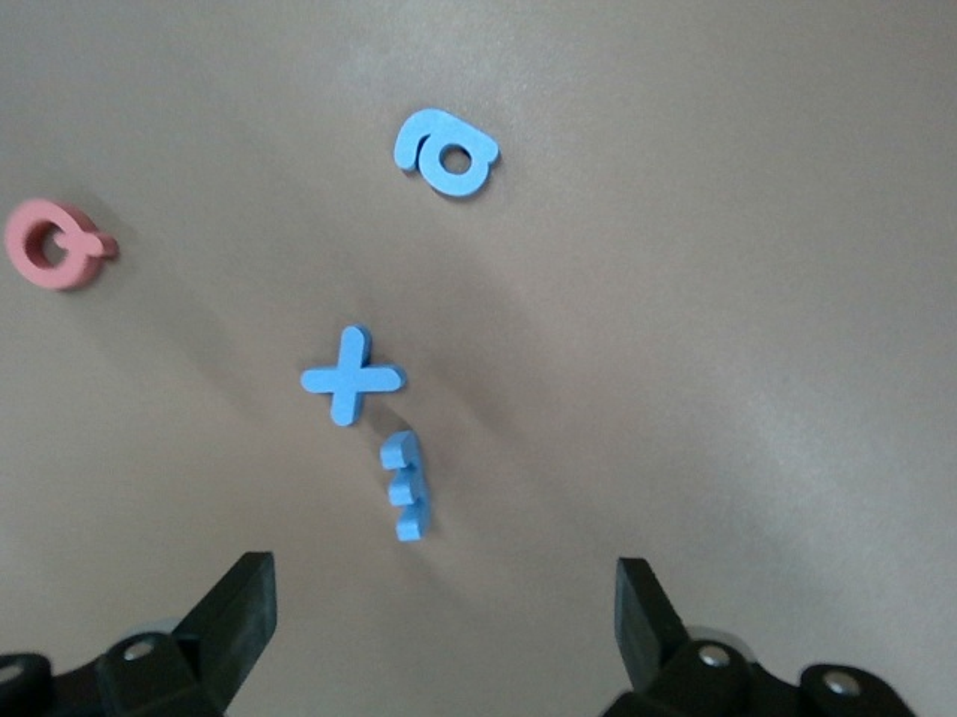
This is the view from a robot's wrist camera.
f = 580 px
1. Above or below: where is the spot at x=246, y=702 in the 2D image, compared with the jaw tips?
In the 2D image, the spot at x=246, y=702 is below the jaw tips.
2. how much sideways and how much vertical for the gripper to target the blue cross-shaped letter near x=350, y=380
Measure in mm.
39 millimetres left and 52 millimetres up, then it's aligned.
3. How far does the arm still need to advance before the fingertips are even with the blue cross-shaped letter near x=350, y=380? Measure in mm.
I'd say 56 millimetres.
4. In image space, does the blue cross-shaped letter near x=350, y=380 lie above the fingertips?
Yes.
